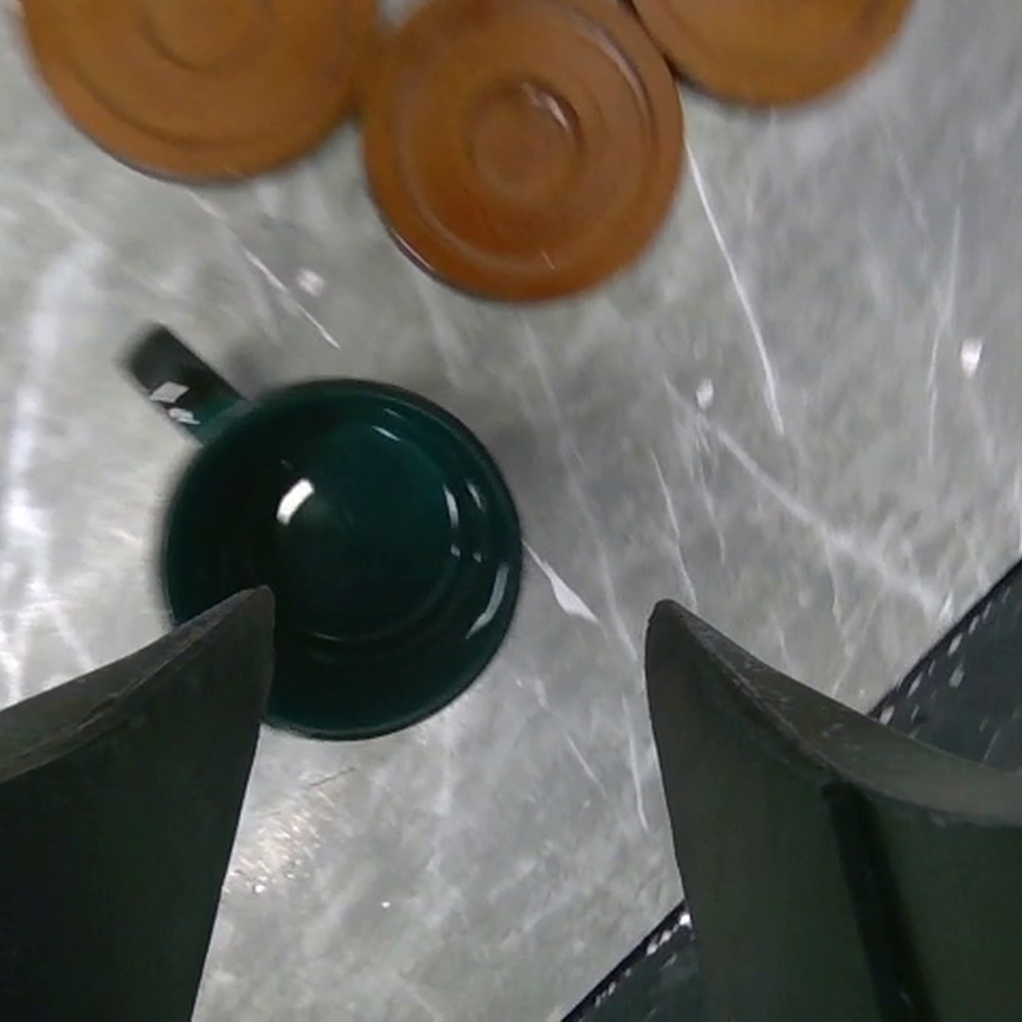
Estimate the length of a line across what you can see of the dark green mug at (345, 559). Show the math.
Physical span ≈ 8.7 cm
Edges: (166, 514), (515, 602)
Apparent span = sqrt((515 - 166)^2 + (602 - 514)^2) = 360 px
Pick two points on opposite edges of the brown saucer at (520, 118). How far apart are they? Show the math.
Physical span ≈ 10.7 cm
Edges: (365, 150), (682, 150)
Apparent span = 682 - 365 = 317 px
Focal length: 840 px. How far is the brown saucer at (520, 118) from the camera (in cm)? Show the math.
Distance from the camera = focal length * physical span / apparent span = 840 * 10.7 / 317 = 28.4 cm
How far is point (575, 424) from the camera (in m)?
0.293
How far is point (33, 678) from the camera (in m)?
0.273
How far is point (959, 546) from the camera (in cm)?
31.6
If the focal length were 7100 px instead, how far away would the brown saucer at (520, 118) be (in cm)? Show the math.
Distance from the camera = focal length * physical span / apparent span = 7100 * 10.7 / 317 = 239.7 cm
